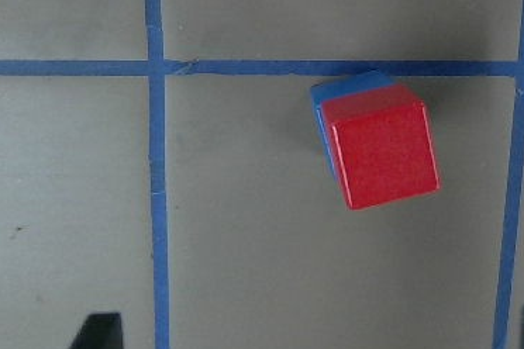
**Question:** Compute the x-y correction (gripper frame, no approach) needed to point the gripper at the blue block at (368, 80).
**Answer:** 4.7 centimeters right, then 3.5 centimeters up

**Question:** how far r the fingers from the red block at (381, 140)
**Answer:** roughly 17.8 centimeters

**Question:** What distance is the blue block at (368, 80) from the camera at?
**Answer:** roughly 39.6 centimeters

